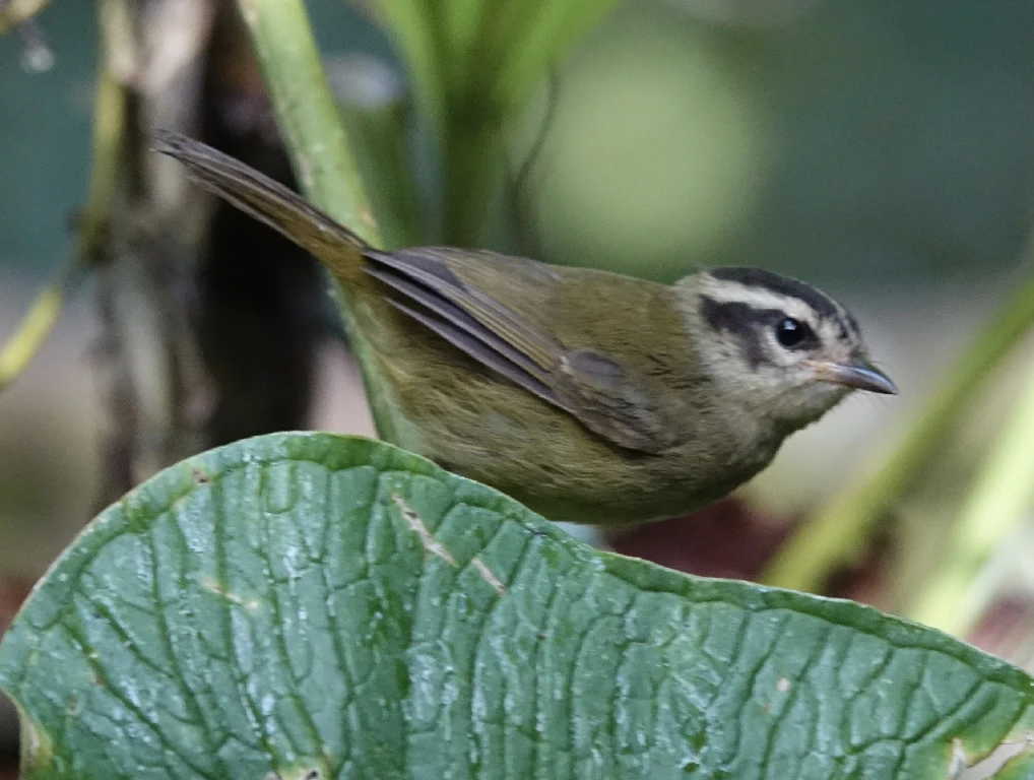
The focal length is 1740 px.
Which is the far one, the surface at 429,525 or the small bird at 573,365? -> the small bird at 573,365
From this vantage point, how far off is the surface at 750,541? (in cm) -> 38.0 cm
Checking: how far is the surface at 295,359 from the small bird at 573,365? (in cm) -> 7.5 cm
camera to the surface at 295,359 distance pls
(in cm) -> 33.4 cm
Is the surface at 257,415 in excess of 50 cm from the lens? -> no
